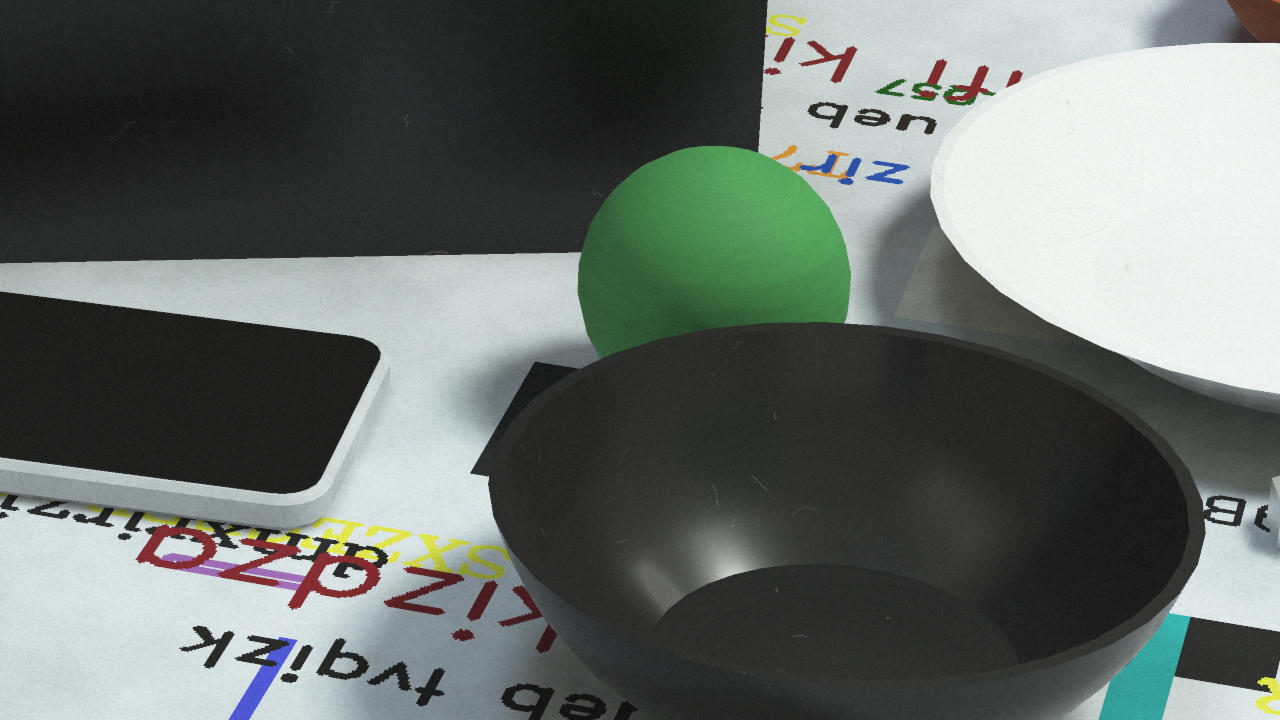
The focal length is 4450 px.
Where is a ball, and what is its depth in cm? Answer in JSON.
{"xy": [709, 250], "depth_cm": 89.7}
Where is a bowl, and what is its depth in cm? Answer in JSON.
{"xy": [843, 526], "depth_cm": 87.7}
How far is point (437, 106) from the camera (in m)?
0.974
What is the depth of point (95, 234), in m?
0.979
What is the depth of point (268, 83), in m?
0.966
